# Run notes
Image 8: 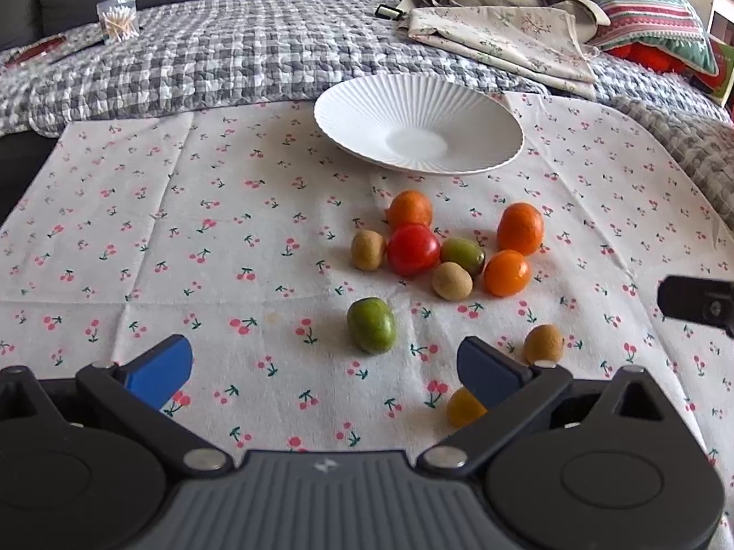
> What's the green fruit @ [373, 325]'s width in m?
Approximately 0.029 m.
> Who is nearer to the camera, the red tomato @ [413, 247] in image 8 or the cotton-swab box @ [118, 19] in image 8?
The red tomato.
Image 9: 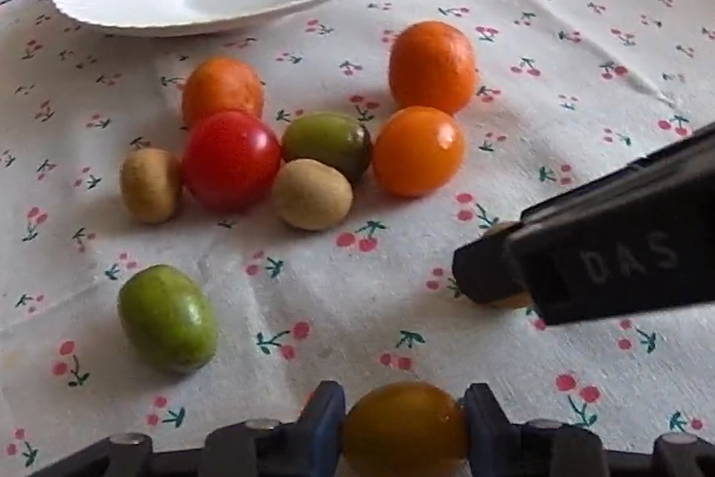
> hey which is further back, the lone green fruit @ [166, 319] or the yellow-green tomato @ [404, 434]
The lone green fruit.
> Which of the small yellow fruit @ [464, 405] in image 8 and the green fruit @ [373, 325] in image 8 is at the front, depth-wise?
The small yellow fruit.
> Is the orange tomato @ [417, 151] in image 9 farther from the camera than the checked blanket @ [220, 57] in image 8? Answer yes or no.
No.
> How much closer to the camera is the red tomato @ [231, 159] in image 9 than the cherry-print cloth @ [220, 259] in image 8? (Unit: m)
0.091 m.
